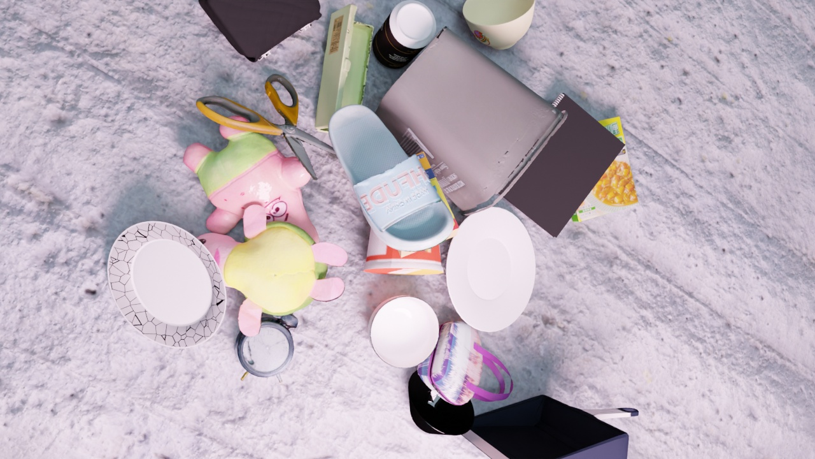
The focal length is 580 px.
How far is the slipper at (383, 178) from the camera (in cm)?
80.0
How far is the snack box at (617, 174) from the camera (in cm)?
106.3
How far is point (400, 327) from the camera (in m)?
0.91
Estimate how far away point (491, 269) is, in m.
0.98
